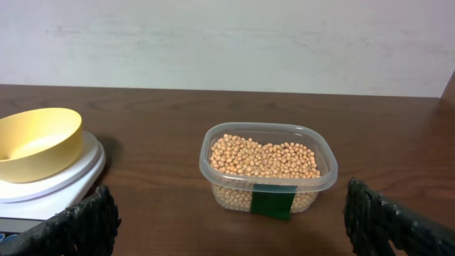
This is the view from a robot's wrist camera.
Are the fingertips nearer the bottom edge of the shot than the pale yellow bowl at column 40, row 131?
Yes.
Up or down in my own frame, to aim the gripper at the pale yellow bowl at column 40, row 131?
Down.
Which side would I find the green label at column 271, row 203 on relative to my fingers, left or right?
Right.
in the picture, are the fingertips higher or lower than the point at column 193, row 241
Higher.
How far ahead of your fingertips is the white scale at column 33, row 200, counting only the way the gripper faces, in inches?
About 5.5 in.
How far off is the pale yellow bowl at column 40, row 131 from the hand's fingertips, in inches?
About 14.2 in.
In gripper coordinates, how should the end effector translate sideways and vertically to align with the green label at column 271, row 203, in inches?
2.1 in to the right / 4.9 in down.
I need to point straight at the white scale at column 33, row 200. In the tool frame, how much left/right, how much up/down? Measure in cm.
23.2 cm to the left / 12.4 cm down.
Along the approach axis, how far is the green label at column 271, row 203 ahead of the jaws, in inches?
About 5.4 in.
